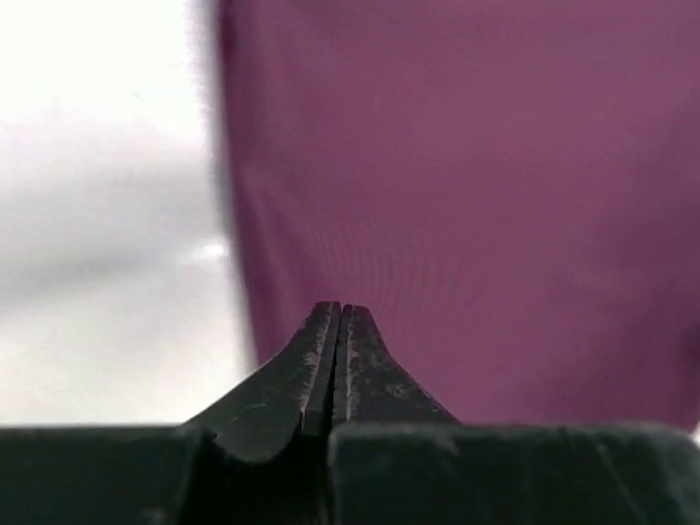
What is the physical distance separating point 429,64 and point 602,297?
13.9 cm

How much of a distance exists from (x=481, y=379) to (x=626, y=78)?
124 millimetres

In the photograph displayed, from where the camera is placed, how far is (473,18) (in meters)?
0.18

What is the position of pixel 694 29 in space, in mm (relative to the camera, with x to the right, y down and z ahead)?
(126, -85, 219)

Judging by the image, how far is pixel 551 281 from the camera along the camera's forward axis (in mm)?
240

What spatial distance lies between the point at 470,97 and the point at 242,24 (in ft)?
0.24

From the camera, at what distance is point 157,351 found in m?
0.17

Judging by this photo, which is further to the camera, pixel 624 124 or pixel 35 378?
pixel 624 124

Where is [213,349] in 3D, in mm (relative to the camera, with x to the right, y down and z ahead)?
(-40, 25, 183)

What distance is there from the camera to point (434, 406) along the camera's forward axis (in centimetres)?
8.4

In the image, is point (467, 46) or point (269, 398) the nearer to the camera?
point (269, 398)

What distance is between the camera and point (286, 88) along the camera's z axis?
0.16 m

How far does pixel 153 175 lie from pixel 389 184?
0.07m

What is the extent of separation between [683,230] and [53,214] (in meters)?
0.25

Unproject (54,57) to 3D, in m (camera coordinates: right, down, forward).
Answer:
(-0.065, -0.045, 0.136)

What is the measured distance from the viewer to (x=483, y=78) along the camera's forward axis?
0.615ft

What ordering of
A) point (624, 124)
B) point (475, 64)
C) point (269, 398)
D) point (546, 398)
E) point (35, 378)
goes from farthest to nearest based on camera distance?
point (546, 398) > point (624, 124) > point (475, 64) > point (35, 378) > point (269, 398)

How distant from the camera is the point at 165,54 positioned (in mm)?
146

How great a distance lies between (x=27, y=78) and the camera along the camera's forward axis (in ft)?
0.45

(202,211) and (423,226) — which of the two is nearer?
(202,211)

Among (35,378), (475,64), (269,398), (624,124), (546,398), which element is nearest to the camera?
(269,398)

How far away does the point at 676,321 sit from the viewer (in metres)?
0.30

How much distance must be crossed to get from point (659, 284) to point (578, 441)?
0.28 m
